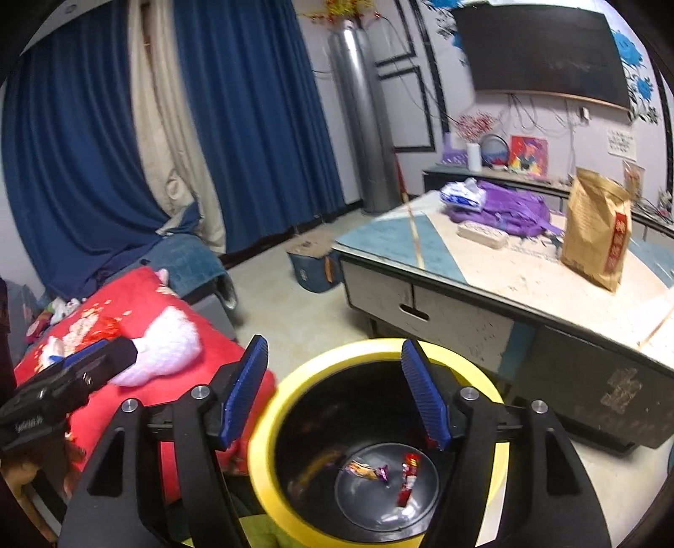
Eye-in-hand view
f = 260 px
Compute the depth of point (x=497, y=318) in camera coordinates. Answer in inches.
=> 19.2
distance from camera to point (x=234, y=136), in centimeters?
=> 158.9
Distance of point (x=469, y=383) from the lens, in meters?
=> 0.245
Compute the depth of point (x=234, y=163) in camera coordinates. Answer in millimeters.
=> 1681
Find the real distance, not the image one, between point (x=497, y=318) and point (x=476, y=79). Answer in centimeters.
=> 178.9
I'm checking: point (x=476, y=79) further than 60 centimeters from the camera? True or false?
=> True
